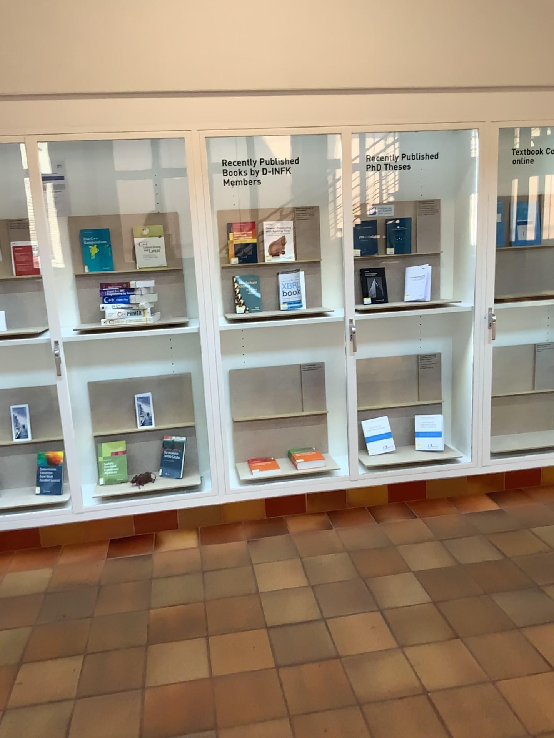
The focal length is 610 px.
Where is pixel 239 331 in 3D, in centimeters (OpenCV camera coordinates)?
(-22, -18, 373)

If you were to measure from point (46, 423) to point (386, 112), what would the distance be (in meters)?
2.58

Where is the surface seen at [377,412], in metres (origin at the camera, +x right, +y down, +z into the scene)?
(0.65, 0.33, 3.93)

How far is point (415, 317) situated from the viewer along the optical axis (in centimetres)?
379

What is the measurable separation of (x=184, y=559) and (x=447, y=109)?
275cm

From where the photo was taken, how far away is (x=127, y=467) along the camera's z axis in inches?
146

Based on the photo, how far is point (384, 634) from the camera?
2488mm

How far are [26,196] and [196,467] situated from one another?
182 cm

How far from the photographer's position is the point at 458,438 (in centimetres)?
395

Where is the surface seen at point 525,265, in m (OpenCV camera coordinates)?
(1.60, -0.61, 3.94)

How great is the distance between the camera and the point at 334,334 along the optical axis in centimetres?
386

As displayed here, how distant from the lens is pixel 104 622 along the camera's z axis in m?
2.67

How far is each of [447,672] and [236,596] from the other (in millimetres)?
980

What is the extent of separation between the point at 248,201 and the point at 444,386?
1.71m

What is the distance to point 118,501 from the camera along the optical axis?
3482 mm

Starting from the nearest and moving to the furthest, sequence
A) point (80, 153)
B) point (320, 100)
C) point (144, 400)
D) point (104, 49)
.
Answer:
point (104, 49)
point (320, 100)
point (80, 153)
point (144, 400)

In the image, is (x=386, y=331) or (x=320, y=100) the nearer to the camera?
(x=320, y=100)

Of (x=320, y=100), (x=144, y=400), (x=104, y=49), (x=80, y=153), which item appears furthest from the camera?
(x=144, y=400)

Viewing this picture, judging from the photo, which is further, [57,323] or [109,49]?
[57,323]

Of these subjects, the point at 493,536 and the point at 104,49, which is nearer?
the point at 104,49

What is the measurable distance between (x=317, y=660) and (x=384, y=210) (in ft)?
8.29

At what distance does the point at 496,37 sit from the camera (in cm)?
323

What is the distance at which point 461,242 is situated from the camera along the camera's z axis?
12.1 ft
